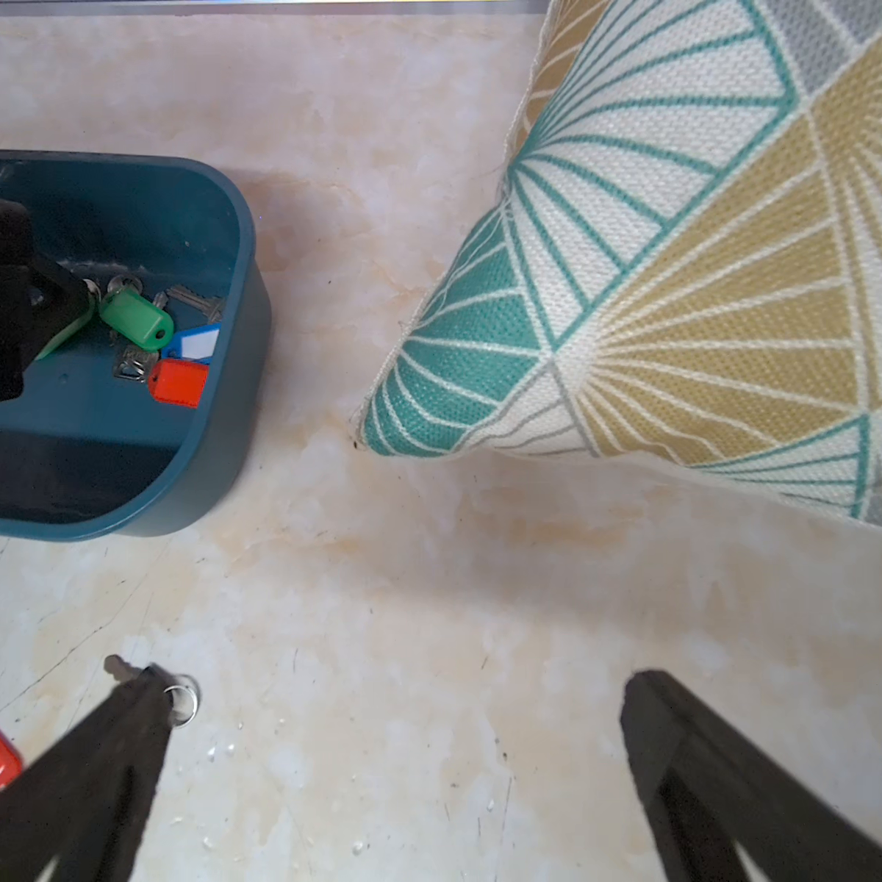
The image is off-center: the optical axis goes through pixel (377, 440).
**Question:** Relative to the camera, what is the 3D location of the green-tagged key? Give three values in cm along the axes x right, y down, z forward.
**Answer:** -13.3, -5.5, 27.1

